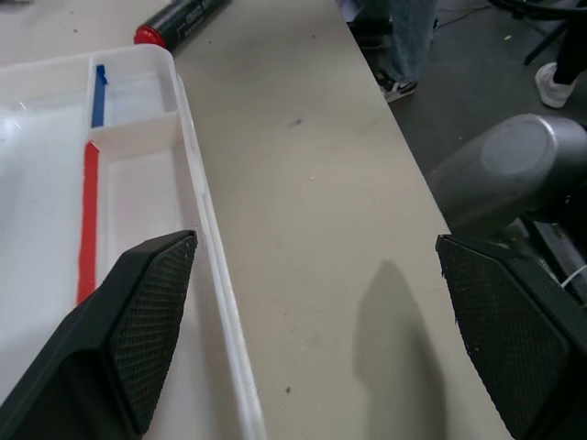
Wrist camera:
How far away does pixel [541, 425] sit from the point where this was shot? Measure in cm. ~6.2cm
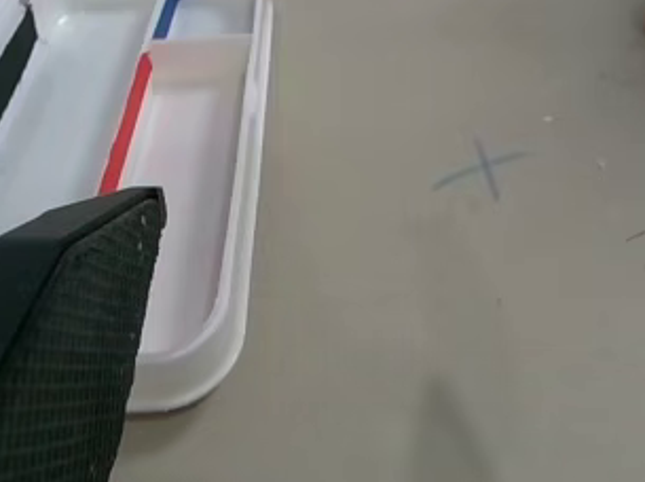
How far away does the faint pencilled cross @ [478, 165] sit from the point where this was shot? Measure in cm. ~24.9cm
